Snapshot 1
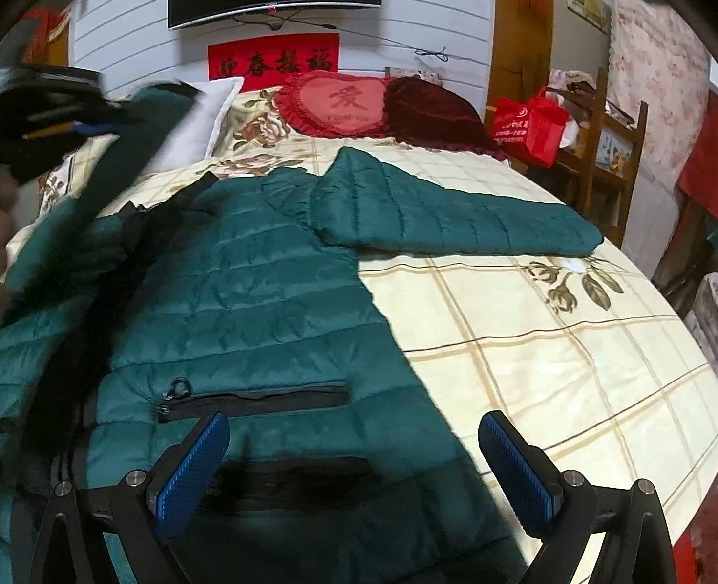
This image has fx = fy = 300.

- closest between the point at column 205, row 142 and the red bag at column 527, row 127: The point at column 205, row 142
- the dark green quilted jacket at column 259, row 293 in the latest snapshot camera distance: 21.6 cm
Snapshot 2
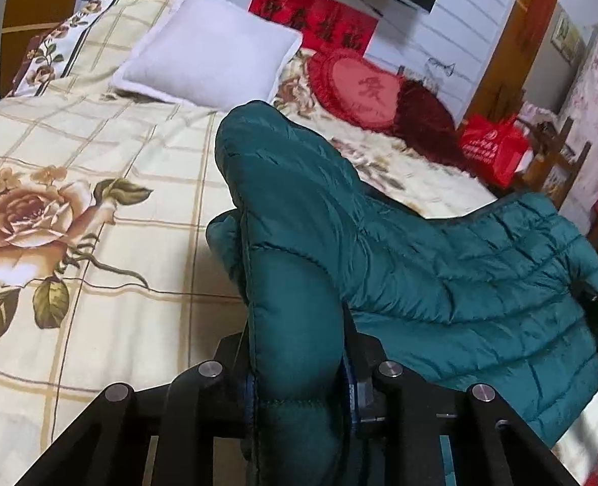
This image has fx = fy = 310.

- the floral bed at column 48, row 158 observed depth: 31.7 cm
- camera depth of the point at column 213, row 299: 26.5 cm
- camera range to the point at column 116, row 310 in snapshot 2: 21.8 cm
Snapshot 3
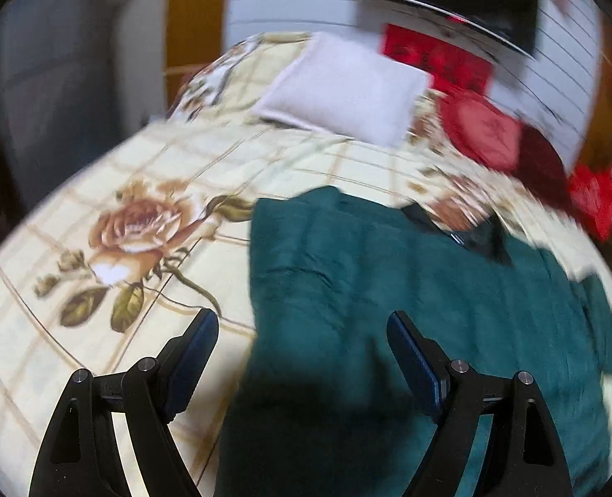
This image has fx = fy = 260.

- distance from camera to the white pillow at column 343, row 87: 55.9 cm
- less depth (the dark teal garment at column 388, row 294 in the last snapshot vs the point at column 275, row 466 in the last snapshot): The point at column 275, row 466 in the last snapshot
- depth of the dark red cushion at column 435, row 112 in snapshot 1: 99.1 cm
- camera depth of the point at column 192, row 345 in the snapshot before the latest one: 22.3 cm
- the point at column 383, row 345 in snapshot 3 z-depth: 16.5 cm
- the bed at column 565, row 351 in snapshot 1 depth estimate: 20.7 cm
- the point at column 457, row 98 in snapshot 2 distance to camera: 127.1 cm
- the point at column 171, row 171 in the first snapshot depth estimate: 60.9 cm
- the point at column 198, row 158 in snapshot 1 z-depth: 66.9 cm
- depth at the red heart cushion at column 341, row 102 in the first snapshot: 90.8 cm
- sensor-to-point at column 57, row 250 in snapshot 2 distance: 23.3 cm
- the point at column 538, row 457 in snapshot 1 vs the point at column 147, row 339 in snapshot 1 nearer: The point at column 538, row 457 in snapshot 1
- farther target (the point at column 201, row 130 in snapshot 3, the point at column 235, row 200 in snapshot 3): The point at column 201, row 130 in snapshot 3
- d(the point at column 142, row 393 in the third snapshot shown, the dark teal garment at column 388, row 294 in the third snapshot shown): 18.3 cm
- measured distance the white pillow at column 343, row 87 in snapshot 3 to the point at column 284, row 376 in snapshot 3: 65.4 cm
